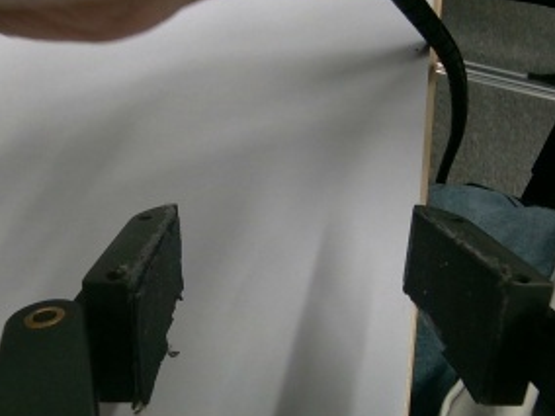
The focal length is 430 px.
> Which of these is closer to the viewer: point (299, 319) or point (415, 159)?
Point (299, 319)
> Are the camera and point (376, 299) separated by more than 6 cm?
Yes
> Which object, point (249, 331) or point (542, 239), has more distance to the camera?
Point (542, 239)
